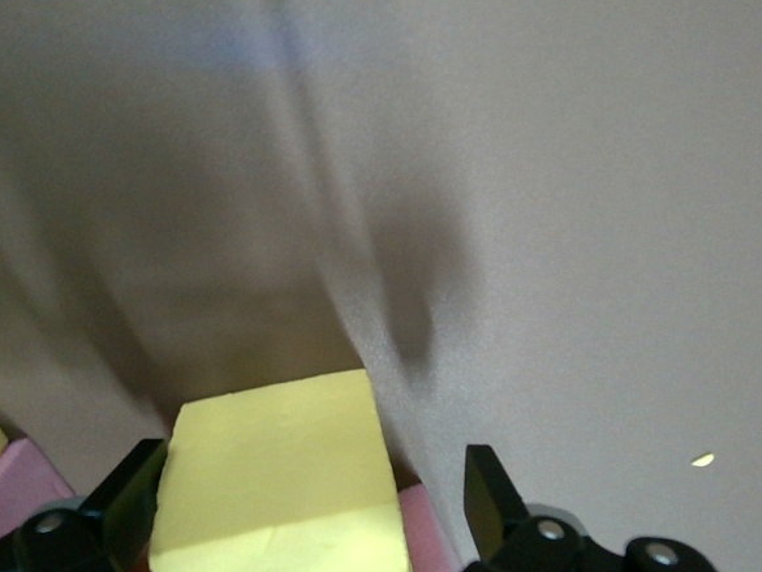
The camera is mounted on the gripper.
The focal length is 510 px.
Would a gripper nudging the pink block at 22,481 straight to the image's closest side edge push it right or left? Return JSON.

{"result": "left"}

If the wrist camera were rolled a half turn about its viewing axis before the shot, which side of the pink block at 22,481 would the dimpled yellow block at 276,495 appear on, left or right? Return JSON.

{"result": "left"}

